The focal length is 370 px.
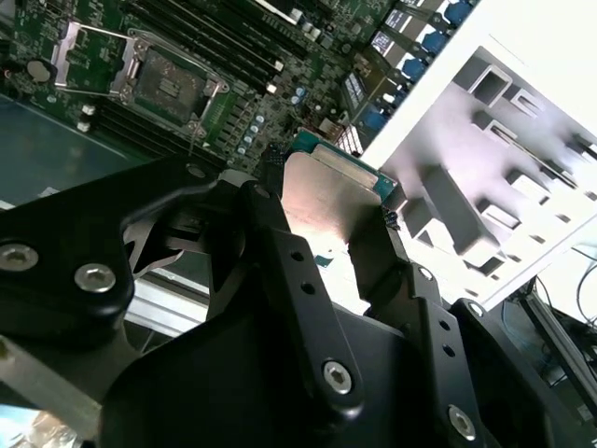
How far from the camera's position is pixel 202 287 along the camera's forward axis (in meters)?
0.31

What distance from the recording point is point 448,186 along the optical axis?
398 mm

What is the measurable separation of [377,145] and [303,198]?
0.12 meters

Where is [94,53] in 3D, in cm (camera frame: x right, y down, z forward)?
(-19.3, -16.0, 34.9)

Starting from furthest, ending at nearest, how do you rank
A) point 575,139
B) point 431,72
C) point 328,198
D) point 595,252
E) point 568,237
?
point 595,252 > point 568,237 > point 575,139 > point 431,72 > point 328,198

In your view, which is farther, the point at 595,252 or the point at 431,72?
the point at 595,252

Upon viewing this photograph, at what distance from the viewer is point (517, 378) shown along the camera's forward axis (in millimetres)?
89

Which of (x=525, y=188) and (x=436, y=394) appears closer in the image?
(x=436, y=394)

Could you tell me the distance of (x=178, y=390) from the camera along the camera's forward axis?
57 millimetres

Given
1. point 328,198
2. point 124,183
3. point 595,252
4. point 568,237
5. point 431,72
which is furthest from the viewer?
point 595,252

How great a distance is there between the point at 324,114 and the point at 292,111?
32 millimetres

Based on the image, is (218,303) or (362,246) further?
(362,246)

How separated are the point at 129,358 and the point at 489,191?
0.47 meters

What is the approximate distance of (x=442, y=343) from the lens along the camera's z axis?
3.37 inches

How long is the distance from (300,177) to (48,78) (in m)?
0.35

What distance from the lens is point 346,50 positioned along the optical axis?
34.5 centimetres

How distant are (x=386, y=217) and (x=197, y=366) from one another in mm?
101

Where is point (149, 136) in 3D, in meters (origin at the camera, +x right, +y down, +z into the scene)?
(-0.157, -0.091, 0.393)

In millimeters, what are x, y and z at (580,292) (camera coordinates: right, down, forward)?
(1155, 287, 1488)

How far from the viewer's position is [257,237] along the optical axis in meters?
0.09

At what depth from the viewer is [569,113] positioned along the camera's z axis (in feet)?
1.30

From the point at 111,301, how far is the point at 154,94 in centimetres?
35.5

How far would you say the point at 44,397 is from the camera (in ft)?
0.20
